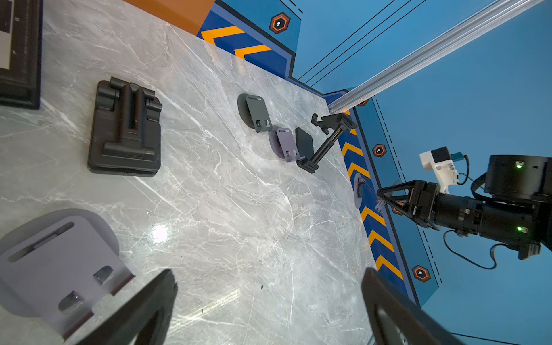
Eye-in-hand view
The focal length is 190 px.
- Tell me if the folded black stand at pixel (126, 128) is beyond 3.9 inches from the camera. Return a boolean.
- True
- Distance from camera to the spot at pixel (98, 301): does it exceed 5 inches? Return a boolean.
- True
- Along the viewing direction, how far away is the spot at pixel (274, 277)? Tell me briefly.
- It's roughly 13.5 inches from the lens.
- closer to camera: the spot at pixel (256, 13) or the spot at pixel (182, 236)? Tell me briefly.
- The spot at pixel (182, 236), I think.
- What is the depth value of the spot at pixel (142, 176)? Tell me briefly.
- 9.7 inches.
- Would you say the spot at pixel (475, 17) is behind the spot at pixel (197, 109), depth-wise, from the camera's view? Return a boolean.
- True
- How far is the folded black stand at pixel (126, 128) located from the spot at pixel (475, 17)? Tell me briefly.
- Close to 32.3 inches.
